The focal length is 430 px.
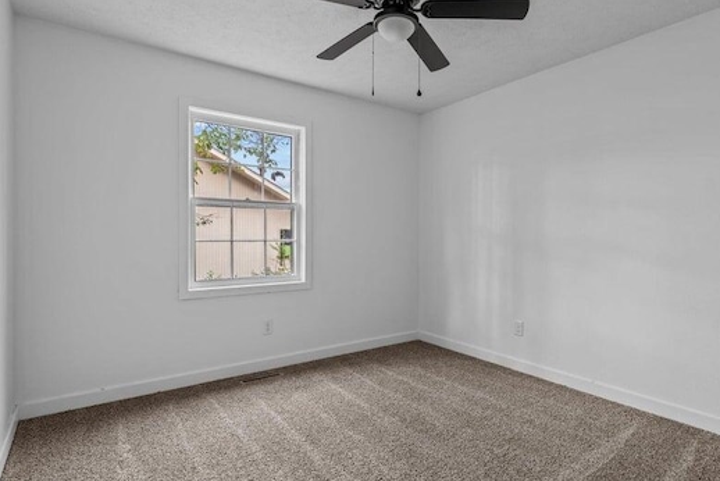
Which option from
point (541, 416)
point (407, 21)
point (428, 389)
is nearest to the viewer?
point (407, 21)

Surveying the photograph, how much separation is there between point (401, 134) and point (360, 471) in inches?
134

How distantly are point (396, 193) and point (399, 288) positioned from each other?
1013 millimetres

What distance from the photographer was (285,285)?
390cm

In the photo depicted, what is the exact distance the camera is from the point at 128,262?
3.19m

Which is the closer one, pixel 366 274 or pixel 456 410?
pixel 456 410

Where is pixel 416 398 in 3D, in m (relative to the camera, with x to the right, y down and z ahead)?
(0.41, 1.13, 3.10)

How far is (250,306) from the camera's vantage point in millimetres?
3727

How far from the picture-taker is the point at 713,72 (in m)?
2.49

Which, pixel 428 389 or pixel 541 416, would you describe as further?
pixel 428 389

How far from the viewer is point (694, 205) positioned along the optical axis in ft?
8.47

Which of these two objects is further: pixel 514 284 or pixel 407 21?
pixel 514 284

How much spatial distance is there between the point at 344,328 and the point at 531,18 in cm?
303

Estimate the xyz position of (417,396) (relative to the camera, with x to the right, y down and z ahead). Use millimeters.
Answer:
(421, 1126, 3122)

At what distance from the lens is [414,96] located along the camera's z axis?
13.7 ft

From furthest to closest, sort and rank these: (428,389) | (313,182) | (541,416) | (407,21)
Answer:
(313,182)
(428,389)
(541,416)
(407,21)

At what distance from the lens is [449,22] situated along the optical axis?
272cm

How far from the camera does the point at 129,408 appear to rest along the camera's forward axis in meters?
2.99

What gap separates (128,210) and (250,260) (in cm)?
104

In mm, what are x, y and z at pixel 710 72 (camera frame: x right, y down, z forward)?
(2126, -1014, 2498)

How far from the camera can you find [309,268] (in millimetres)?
4045

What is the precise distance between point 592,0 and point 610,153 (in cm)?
108

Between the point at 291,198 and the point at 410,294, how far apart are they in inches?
66.5
